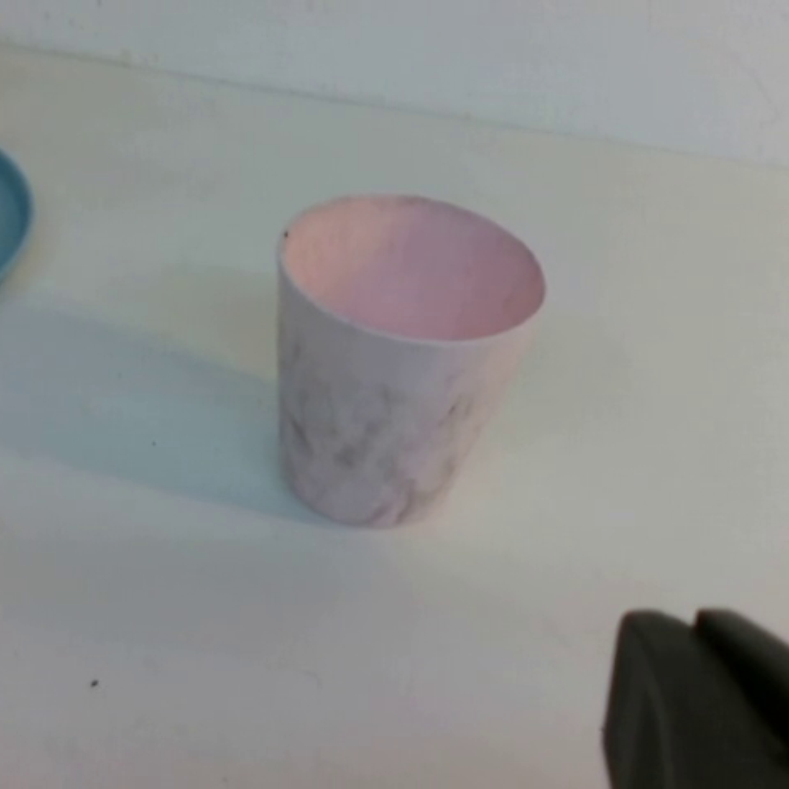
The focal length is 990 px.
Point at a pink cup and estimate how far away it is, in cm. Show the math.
Location: (411, 299)
Edges: (412, 198), (412, 520)
Size in the image = 520 - 198 = 322 px
Physical size ≈ 10.8 cm
Distance = focal length × physical size / size in the image = 990 × 10.8 / 322 = 33.2 cm
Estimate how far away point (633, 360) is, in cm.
43.5
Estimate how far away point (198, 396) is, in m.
0.38
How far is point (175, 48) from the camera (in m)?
0.57
